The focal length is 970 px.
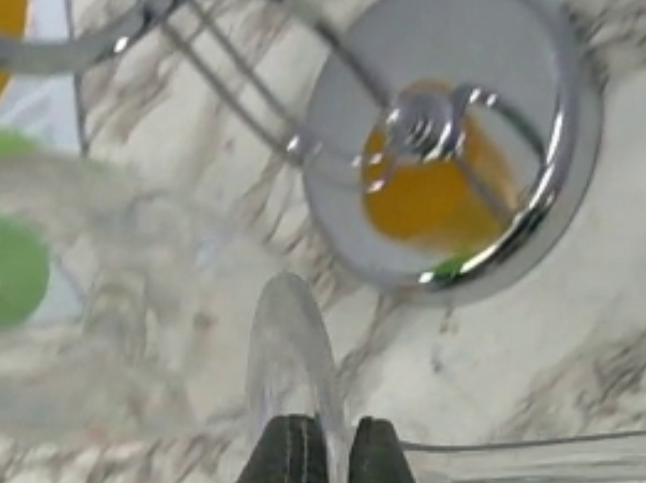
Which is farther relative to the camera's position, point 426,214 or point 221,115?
point 221,115

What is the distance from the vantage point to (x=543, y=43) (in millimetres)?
395

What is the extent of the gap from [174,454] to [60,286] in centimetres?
33.5

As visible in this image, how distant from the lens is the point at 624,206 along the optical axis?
38.0cm

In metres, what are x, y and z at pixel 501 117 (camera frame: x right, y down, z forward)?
(0.073, -0.050, 0.400)

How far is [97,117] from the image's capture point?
609 mm

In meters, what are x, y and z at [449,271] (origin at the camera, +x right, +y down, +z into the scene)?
(0.053, 0.013, 0.408)

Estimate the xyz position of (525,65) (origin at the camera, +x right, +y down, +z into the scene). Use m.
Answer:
(0.083, -0.071, 0.398)

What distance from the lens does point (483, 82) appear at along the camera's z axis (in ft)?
1.34

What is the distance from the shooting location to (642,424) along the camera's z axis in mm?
362

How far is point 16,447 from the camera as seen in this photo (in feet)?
2.02

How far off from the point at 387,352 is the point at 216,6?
0.752ft

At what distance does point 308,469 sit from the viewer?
0.12 metres

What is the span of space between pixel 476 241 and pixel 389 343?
0.234 ft

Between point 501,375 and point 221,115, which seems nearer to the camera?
point 501,375

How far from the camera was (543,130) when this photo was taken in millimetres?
388

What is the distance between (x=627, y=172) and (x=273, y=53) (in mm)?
212

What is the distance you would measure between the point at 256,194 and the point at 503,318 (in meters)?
0.16

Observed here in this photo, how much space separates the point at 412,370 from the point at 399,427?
26mm

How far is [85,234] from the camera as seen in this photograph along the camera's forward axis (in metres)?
0.21
